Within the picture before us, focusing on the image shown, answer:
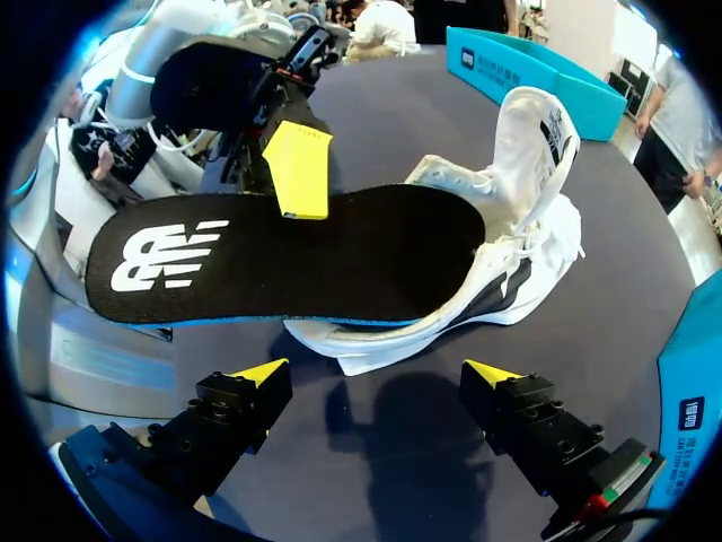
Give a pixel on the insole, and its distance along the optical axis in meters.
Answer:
[282,254], 0.086 meters

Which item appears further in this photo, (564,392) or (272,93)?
(564,392)

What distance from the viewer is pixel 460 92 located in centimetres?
37.5

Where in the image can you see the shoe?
[513,216]

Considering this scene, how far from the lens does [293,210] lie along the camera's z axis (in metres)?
0.08

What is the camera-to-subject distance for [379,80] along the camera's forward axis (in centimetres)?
43.6

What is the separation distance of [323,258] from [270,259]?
0.02 metres

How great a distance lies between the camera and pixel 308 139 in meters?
0.08

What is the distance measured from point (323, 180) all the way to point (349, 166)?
0.25 m

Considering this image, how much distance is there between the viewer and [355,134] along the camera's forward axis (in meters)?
0.34

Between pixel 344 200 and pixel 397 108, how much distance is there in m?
0.38

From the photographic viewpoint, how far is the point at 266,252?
0.08 metres

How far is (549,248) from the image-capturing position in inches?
6.45

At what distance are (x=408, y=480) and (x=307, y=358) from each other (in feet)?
0.50

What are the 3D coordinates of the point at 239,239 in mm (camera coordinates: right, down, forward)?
(-50, -14, 76)

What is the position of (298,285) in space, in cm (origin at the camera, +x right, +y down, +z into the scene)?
(-3.0, 0.3, 8.8)

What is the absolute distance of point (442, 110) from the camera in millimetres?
344

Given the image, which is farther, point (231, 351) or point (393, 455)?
point (231, 351)

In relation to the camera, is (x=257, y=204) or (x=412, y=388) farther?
(x=412, y=388)
